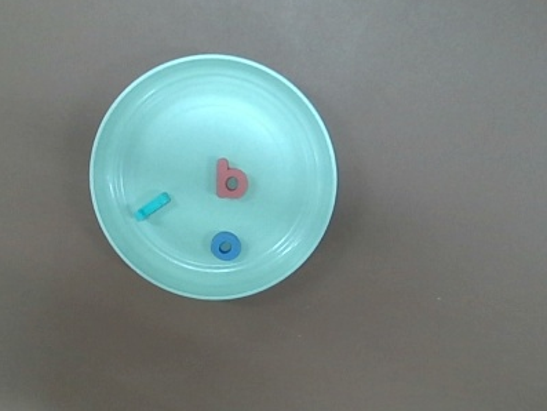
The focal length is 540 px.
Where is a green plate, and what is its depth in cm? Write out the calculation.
Position in the image: (201, 111)
Edge pixels: (90, 177), (335, 177)
Span in the image = 335 − 90 = 245 px
True span ≈ 19.6 cm
Distance = focal length × true span / span in the image = 540 × 19.6 / 245 = 43.2 cm
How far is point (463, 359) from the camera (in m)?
0.474
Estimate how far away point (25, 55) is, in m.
0.435
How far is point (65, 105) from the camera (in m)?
0.444
